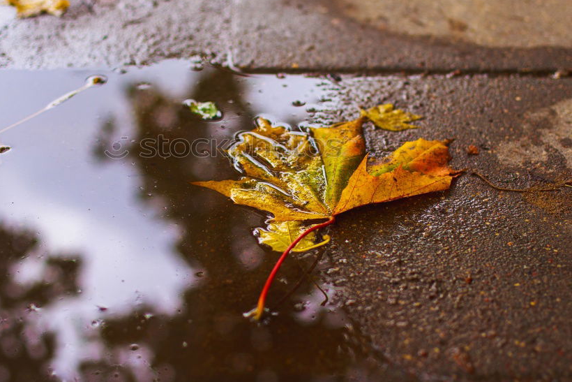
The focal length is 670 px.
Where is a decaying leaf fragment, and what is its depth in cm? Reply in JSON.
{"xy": [322, 178], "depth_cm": 36.7}
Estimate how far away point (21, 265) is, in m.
0.338
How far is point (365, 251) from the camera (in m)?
0.340
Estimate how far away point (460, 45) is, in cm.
48.1
